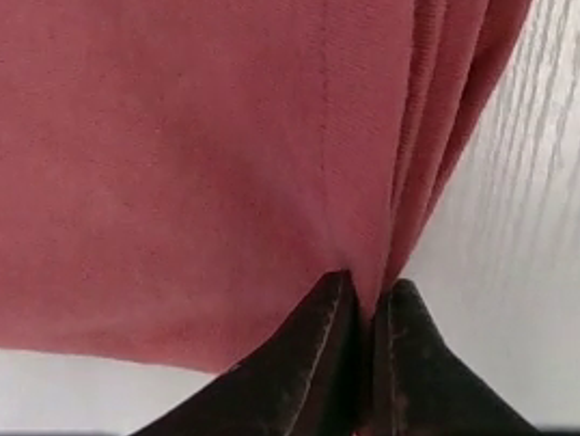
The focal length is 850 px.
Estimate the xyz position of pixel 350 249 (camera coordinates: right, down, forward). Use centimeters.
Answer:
(1.1, 0.6, 15.1)

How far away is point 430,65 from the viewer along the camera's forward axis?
0.15 metres

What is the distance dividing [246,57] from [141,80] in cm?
2.0

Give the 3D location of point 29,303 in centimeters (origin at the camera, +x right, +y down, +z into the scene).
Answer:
(-5.2, 1.7, 18.0)

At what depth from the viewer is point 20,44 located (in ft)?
0.53

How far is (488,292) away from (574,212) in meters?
0.03

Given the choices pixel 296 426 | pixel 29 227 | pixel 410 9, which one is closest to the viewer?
pixel 296 426

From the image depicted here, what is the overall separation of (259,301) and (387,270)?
0.03 meters

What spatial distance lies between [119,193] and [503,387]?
0.302ft

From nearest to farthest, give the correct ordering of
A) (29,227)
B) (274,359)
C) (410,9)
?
(274,359) < (410,9) < (29,227)

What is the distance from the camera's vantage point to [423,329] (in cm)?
11.4

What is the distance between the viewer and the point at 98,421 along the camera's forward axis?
191mm

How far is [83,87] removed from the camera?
0.532 ft

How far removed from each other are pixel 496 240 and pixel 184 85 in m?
0.07

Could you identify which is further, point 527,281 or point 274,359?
point 527,281

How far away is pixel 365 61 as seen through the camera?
14.8cm

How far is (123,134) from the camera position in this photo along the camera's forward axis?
16.4 centimetres

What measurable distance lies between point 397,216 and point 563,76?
4.3 centimetres

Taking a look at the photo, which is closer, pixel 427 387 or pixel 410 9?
pixel 427 387

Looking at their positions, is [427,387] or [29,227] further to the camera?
[29,227]

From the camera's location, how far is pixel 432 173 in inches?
5.99

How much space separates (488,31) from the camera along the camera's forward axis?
0.15 m

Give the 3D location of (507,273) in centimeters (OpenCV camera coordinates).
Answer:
(4.6, 1.2, 17.4)
